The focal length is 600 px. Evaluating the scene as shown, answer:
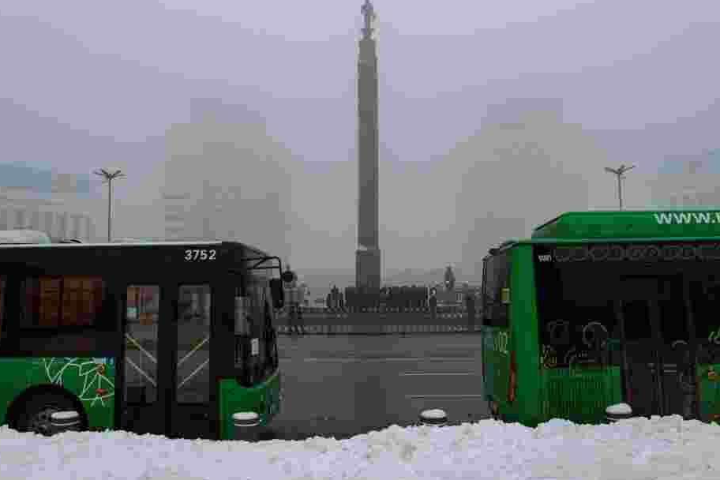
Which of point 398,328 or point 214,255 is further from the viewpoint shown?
point 398,328

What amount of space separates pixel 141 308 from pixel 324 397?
5072 mm

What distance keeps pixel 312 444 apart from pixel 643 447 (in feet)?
11.3

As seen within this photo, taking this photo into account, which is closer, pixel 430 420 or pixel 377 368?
pixel 430 420

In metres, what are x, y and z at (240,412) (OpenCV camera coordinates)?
(-1.43, 2.07, 7.26)

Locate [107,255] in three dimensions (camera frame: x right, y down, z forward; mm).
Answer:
(-3446, 210, 8266)

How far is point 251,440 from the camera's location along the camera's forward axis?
22.8 ft

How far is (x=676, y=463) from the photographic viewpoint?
5830 mm

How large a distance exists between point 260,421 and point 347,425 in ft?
7.22

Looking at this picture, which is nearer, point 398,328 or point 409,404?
point 409,404

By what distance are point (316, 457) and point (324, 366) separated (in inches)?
423

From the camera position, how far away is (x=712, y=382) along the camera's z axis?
7.56m

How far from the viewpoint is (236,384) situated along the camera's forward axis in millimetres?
7712

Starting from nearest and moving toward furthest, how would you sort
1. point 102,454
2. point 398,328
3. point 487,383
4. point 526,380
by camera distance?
point 102,454, point 526,380, point 487,383, point 398,328

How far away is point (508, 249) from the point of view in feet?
26.2

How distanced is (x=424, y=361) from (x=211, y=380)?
10494 millimetres

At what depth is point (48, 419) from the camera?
26.1ft

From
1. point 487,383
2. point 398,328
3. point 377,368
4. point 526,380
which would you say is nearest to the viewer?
point 526,380

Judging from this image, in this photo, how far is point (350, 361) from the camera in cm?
1765

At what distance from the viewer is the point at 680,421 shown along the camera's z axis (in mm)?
6884

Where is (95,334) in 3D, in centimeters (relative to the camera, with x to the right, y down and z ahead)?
(-350, 125, 801)

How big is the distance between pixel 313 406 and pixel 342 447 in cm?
499

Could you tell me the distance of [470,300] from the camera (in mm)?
29827
